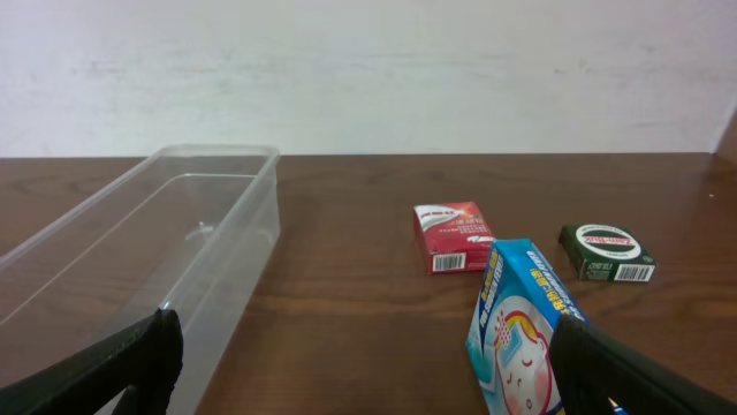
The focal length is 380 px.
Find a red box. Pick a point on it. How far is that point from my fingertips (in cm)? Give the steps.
Where the fingertips would meet: at (364, 343), depth ~ 9.5 cm
Red box: at (451, 238), depth ~ 35.5 cm
Forward = object depth - fingertip depth = 35.5 - 9.5 = 26.0 cm
Right of the fingertips ~ 8.3 cm
Down from the fingertips ~ -0.4 cm
Total distance = sqrt(forward**2 + right**2 + down**2) = sqrt(26.0**2 + 8.3**2 + (-0.4)**2) = 27.3 cm
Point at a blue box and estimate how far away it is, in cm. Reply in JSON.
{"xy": [518, 329], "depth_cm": 20.5}
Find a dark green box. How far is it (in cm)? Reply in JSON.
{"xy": [607, 251], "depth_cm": 34.4}
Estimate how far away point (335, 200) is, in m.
0.487
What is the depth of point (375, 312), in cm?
32.0
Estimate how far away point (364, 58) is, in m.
0.525
